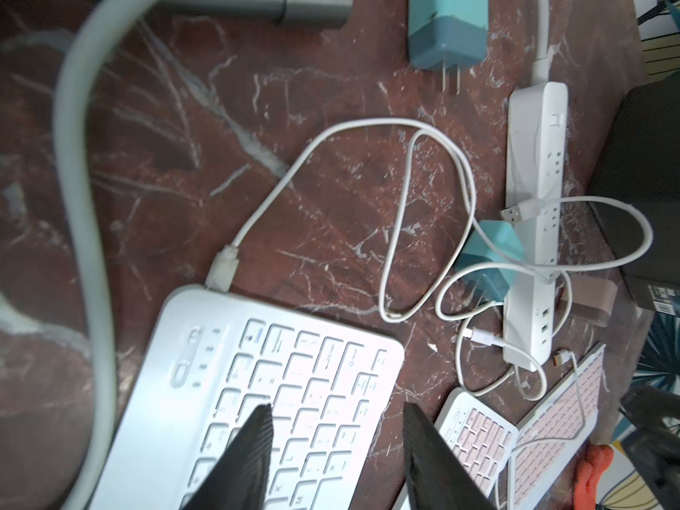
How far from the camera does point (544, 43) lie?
213 millimetres

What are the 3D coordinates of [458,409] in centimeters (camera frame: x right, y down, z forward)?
(10.1, 12.3, 24.4)

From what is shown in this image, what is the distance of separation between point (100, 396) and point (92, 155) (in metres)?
0.085

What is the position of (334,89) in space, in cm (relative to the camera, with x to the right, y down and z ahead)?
(-0.3, -8.0, 14.8)

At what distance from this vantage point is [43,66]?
0.301 ft

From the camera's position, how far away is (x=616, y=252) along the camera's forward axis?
0.388m

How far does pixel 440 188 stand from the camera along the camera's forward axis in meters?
0.202

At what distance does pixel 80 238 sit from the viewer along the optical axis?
94 mm

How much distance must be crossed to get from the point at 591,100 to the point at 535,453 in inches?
15.30

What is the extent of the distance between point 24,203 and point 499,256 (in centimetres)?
24.6

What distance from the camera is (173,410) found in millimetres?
125

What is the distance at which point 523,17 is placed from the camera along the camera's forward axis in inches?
8.65

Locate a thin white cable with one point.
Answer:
[276,190]

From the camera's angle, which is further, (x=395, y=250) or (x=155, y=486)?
(x=395, y=250)

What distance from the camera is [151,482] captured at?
12.5 cm

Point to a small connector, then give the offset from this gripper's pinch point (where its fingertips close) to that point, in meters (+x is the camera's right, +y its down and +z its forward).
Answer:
(221, 270), offset (-0.051, -0.044, 0.031)

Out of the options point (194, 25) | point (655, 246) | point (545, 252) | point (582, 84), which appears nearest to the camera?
point (194, 25)

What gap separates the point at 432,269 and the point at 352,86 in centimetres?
12.7

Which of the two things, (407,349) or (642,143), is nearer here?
(407,349)
